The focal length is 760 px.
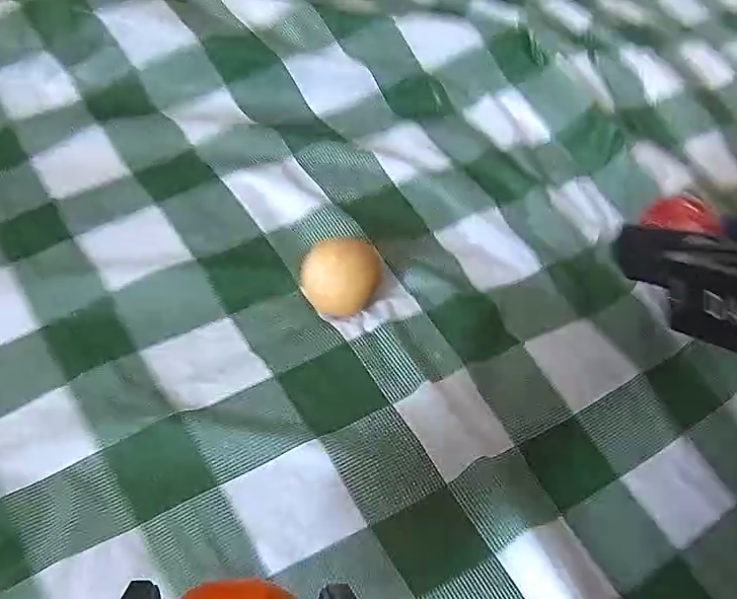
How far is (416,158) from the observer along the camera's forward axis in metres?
0.306

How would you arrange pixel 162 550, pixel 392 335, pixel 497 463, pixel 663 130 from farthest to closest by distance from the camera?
pixel 663 130 → pixel 392 335 → pixel 497 463 → pixel 162 550

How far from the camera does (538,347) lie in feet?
0.838

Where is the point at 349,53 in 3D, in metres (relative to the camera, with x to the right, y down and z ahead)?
(-0.006, -0.111, 0.328)

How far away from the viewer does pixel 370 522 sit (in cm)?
20.5

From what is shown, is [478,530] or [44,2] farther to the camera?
[44,2]

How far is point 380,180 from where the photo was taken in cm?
29.5

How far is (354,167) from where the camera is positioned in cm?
29.8

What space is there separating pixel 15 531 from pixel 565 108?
282 mm

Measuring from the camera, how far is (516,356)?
25.1cm

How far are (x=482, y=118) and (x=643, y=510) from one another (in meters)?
0.185

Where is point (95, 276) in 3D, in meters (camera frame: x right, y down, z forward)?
(-0.094, -0.010, 0.249)

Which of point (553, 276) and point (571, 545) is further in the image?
point (553, 276)

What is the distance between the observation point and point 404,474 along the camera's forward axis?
0.216 metres

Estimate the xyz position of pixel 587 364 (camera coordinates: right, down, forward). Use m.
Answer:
(0.076, 0.020, 0.253)

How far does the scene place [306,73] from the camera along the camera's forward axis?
0.322 meters

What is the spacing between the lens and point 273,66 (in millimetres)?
319

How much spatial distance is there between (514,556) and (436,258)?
11.3 centimetres

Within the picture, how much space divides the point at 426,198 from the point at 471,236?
0.024 meters

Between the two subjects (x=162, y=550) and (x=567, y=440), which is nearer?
(x=162, y=550)

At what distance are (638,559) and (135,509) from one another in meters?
0.150

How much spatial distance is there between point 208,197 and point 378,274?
0.075m

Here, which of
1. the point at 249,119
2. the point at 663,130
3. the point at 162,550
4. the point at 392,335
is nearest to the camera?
the point at 162,550
